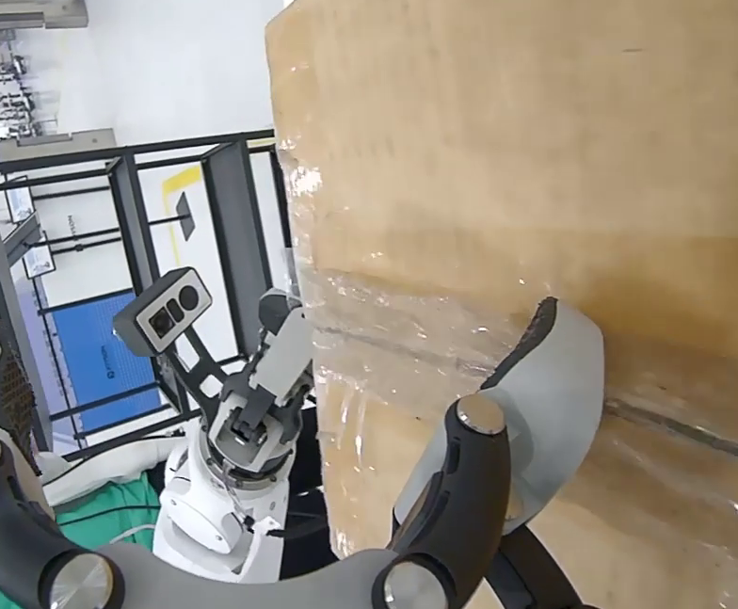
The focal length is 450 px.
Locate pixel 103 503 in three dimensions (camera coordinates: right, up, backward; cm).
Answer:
(-47.9, -36.4, -74.1)

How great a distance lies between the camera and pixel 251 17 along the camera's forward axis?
1.639 m

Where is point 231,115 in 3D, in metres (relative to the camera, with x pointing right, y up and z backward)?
(-0.672, 0.907, -2.031)

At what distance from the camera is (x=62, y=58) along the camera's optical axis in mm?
4124

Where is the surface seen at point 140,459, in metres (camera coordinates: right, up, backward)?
(-0.433, -0.297, -0.790)

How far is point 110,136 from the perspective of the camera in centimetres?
357.2

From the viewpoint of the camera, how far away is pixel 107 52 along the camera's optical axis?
3.323 metres

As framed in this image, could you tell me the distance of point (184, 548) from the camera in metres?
0.358

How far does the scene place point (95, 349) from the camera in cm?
302.8

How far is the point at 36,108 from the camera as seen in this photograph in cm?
413.9

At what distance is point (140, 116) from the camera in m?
3.094

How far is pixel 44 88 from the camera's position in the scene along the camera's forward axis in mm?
4115
